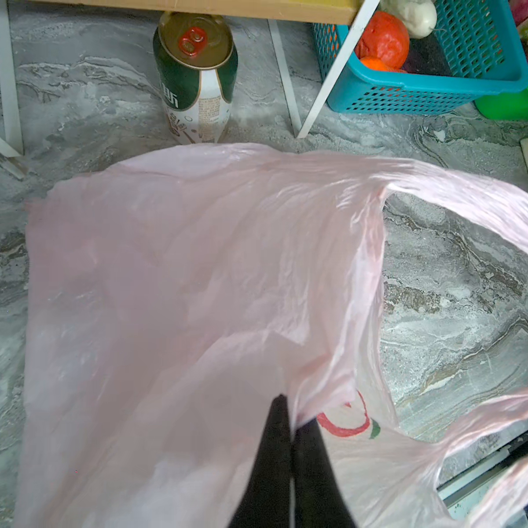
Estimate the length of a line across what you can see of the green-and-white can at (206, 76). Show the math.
True span ≈ 6.0 cm
Edge pixels: (159, 78), (236, 76)
Span in pixels = √((236 - 159)² + (78 - 76)²) = 77 px
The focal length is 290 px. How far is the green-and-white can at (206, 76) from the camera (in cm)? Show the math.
Distance from the camera = focal length × true span / span in pixels = 290 × 6.0 / 77 = 22.6 cm
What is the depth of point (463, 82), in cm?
32.6
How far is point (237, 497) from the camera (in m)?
0.16
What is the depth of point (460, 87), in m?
0.32
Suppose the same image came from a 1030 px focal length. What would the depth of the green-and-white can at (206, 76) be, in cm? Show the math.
Distance from the camera = focal length × true span / span in pixels = 1030 × 6.0 / 77 = 80.3 cm
